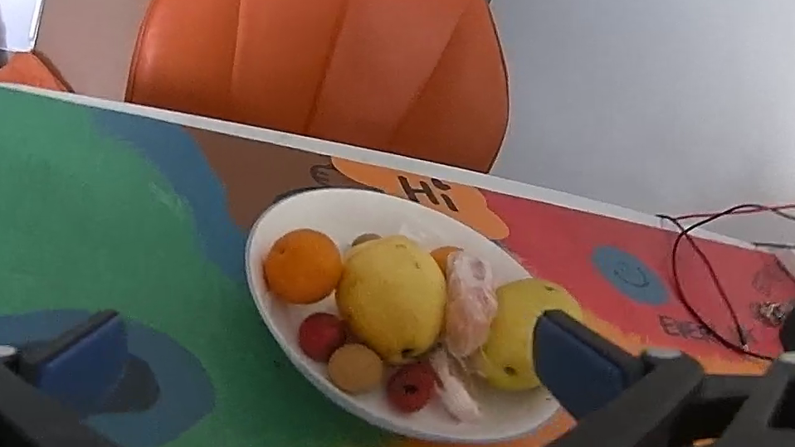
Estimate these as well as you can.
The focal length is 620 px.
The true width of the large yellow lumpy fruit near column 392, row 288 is 6 cm.
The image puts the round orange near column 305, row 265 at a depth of 32 cm.
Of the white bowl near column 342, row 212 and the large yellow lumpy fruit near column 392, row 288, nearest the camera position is the large yellow lumpy fruit.
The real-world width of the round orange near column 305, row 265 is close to 4 cm.
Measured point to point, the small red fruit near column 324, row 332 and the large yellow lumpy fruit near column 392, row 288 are 4 cm apart.
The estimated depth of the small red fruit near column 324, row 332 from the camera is 31 cm.
